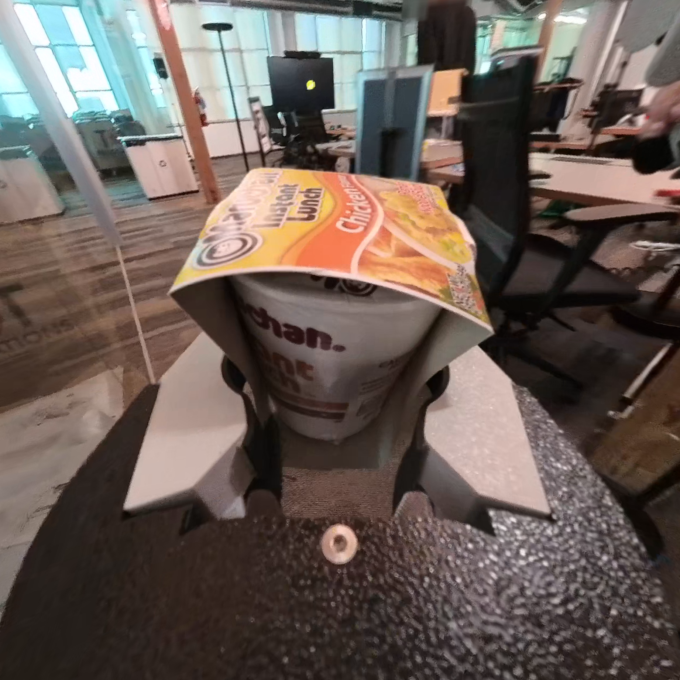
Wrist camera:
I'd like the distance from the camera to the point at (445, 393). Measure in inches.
3.4
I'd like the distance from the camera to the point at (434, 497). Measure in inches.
2.8
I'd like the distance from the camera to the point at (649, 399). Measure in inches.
33.2
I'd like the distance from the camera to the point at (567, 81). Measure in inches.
145.6
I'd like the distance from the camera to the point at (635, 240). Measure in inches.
100.1
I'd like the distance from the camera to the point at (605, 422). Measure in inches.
46.4
